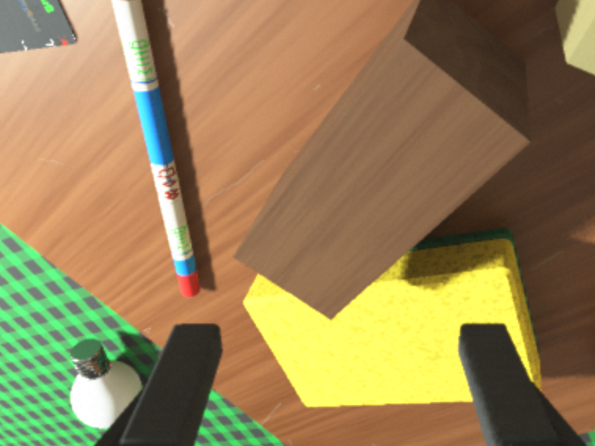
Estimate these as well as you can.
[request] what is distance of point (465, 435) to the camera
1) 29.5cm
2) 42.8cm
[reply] 1
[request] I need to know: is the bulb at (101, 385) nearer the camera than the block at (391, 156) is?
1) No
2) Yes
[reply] 1
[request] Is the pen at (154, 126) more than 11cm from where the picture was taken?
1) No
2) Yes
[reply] 2
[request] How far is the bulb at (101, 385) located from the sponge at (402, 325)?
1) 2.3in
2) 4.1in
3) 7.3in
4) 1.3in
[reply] 3
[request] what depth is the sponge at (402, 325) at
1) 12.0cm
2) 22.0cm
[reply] 2
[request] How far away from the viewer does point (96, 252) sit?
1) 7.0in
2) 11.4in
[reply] 2
